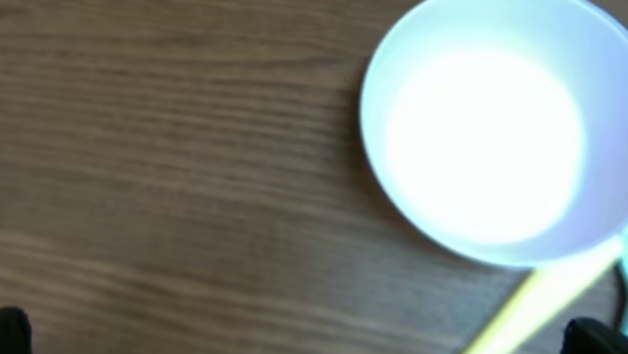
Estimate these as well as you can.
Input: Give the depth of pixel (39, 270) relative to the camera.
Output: Roughly 26.4 centimeters from the viewpoint.
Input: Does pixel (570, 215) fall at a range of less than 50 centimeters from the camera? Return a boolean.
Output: true
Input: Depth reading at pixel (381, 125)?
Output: The camera is 23.2 centimeters from pixel (381, 125).
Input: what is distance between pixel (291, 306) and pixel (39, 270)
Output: Roughly 12.6 centimeters in a straight line.
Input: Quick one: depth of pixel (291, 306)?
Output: 25.4 centimeters from the camera.
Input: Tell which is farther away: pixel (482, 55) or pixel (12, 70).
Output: Farther: pixel (12, 70)
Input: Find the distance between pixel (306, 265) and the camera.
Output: Approximately 25.7 centimeters.
